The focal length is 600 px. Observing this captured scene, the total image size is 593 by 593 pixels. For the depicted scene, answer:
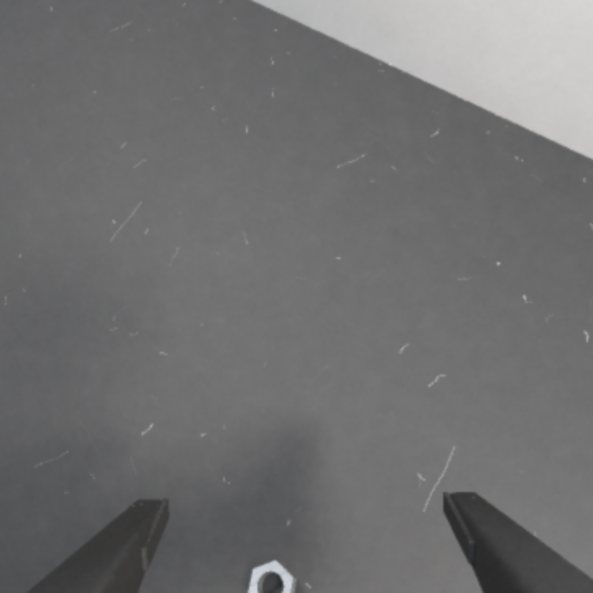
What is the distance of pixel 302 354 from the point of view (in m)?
0.278

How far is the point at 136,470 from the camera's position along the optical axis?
0.266m

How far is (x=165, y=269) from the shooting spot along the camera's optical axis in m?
0.315

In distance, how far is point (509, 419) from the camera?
9.78 inches

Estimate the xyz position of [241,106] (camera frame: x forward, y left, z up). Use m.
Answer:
(0.362, 0.033, 0.115)

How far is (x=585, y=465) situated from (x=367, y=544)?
3.59 inches

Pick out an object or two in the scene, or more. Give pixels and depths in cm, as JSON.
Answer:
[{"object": "nut", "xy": [258, 587], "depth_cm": 22.8}]

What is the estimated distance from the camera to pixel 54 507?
0.866 feet

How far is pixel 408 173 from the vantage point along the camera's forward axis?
0.316 meters

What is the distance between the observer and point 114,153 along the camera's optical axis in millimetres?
362

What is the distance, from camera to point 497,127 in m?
0.320

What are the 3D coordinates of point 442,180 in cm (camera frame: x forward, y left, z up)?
(31.1, -7.5, 6.0)
